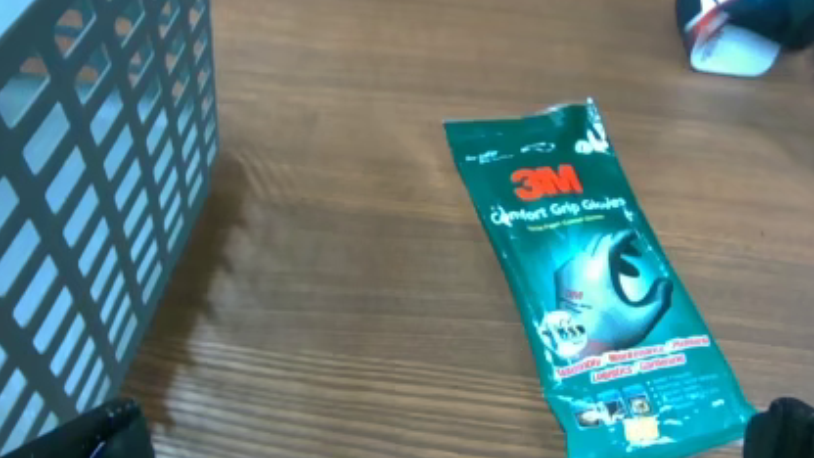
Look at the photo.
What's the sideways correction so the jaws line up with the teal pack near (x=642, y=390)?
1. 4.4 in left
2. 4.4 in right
2
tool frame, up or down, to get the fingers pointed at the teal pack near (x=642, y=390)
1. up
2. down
2
